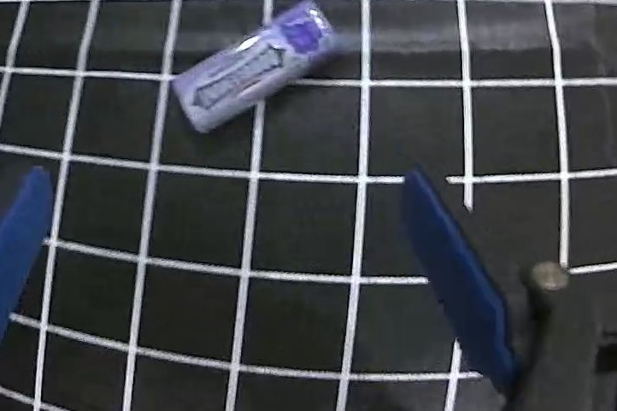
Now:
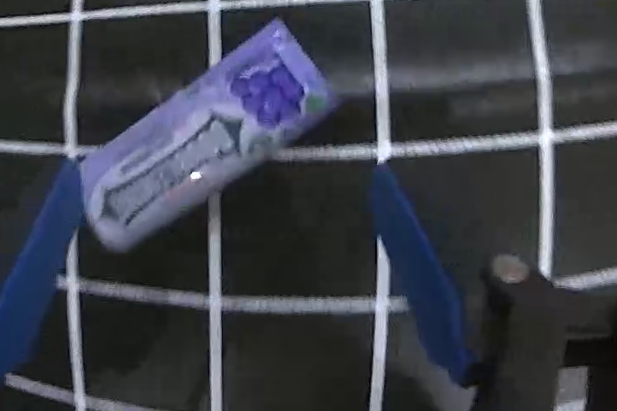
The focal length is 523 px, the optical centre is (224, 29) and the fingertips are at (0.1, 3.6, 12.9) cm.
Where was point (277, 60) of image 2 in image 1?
[308, 17]
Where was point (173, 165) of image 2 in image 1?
[242, 73]
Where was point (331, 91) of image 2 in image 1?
[337, 38]
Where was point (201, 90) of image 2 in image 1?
[260, 33]
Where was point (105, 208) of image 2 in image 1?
[195, 99]
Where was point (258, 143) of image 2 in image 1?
[294, 62]
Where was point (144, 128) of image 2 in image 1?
[221, 56]
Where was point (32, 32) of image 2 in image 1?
[143, 4]
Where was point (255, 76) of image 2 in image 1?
[295, 25]
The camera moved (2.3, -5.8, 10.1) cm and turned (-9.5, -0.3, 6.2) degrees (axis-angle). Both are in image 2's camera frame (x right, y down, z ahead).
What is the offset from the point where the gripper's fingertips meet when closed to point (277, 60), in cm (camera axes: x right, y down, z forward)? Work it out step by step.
In image 1: (308, 17)
Lens distortion: small
Corrected for the turn = (308, 17) rotated by (9.5, 0.3, -6.2) degrees = (306, -80)
Parallax in y = -80 − 60 = -140 px
Pixels from centre = -80 − 29 = -109 px
Depth = (focal length × move down − pixels from centre × move ahead) / parallax = (523 × (-5.8) − (-109) × 10.1) / (-140) = (-3033.4 − (-1100.9)) / (-140) = -1932.5 / (-140) = 13.8 cm
Right of the camera = (x − centre x) × depth / focal length = (277 − 224) × 13.8 / 523 = 1.4 cm
Down from the camera = (y − centre y) × depth / focal length = (60 − 29) × 13.8 / 523 = 0.8 cm
From the fingertips = (right, down, depth) − fingertips = (1.4, 0.8, 13.8) − (0.1, 3.6, 12.9) = (1.3, -2.8, 0.9) cm
If I closed now, would that point be between the fingertips? no
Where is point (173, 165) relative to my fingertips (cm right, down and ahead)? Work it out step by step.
In image 1: (242, 73)
Lens distortion: small
Corrected for the turn = (242, 73) rotated by (9.5, 0.3, -6.2) degrees = (245, -16)
Parallax in y = -16 − 165 = -181 px
Pixels from centre = -16 − 29 = -45 px
Depth = (focal length × move down − pixels from centre × move ahead) / parallax = (523 × (-5.8) − (-45) × 10.1) / (-181) = (-3033.4 − (-454.5)) / (-181) = -2578.9 / (-181) = 14.2 cm
Right of the camera = (x − centre x) × depth / focal length = (173 − 224) × 14.2 / 523 = -1.4 cm
Down from the camera = (y − centre y) × depth / focal length = (165 − 29) × 14.2 / 523 = 3.7 cm
From the fingertips = (right, down, depth) − fingertips = (-1.4, 3.7, 14.2) − (0.1, 3.6, 12.9) = (-1.5, 0.1, 1.3) cm
If I closed now, would that point be between the fingertips? maybe
